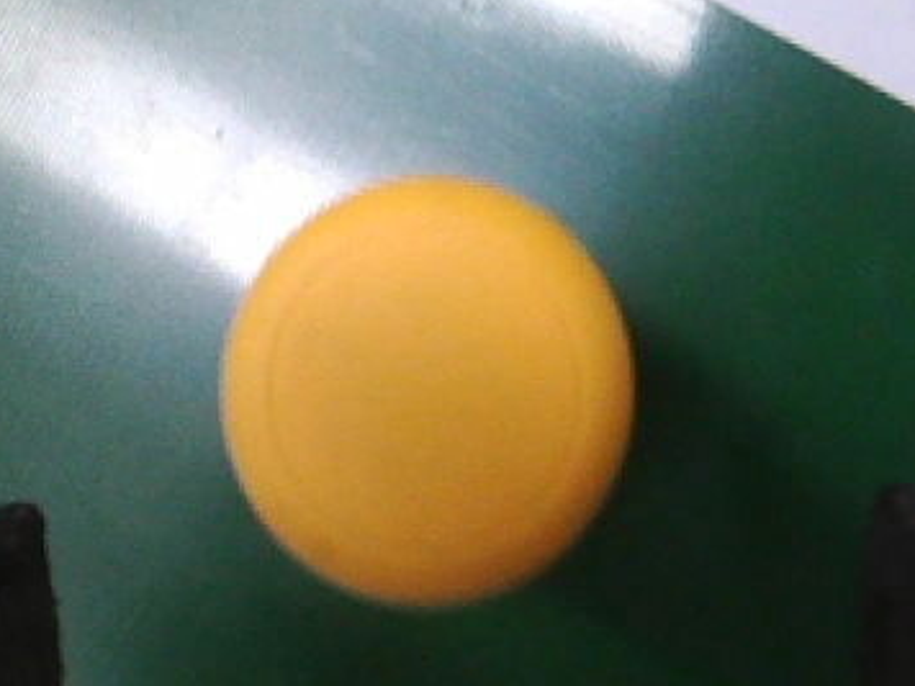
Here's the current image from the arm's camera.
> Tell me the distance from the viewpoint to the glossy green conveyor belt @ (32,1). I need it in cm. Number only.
19.6
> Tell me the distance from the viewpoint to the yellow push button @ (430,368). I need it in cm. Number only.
11.6
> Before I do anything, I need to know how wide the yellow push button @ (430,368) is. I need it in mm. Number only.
39
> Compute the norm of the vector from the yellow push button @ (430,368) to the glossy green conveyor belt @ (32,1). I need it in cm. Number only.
11.2
